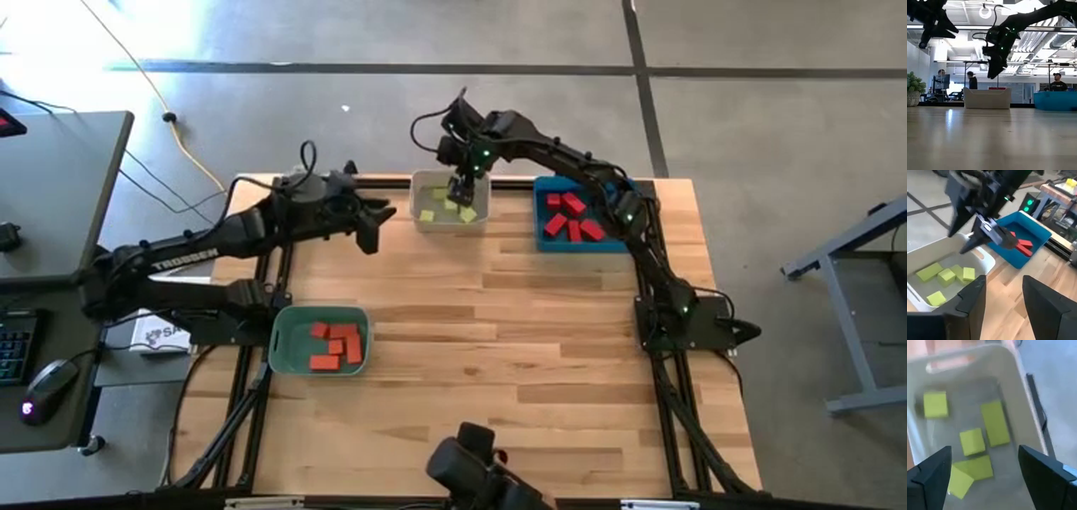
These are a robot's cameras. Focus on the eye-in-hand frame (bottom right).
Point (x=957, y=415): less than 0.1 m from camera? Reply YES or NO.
NO

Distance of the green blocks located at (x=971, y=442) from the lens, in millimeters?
roughly 204 mm

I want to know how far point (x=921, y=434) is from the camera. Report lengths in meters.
roughly 0.212 m

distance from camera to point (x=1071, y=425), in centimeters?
roughly 117.2 cm

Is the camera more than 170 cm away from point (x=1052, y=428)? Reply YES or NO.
NO

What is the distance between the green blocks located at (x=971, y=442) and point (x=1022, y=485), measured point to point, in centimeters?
roughly 10.1 cm

